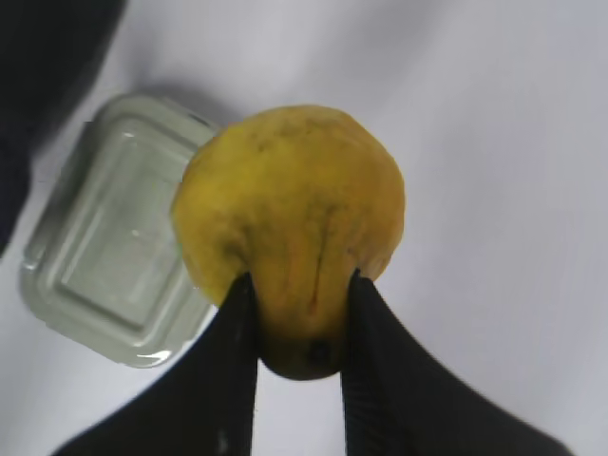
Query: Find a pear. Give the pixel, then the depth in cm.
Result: 290,233, 11.0 cm
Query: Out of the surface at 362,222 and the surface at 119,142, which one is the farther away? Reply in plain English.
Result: Looks like the surface at 119,142.
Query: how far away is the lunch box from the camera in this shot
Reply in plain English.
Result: Somewhere near 26.4 cm.
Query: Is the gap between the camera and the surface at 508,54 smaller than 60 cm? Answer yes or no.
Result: yes
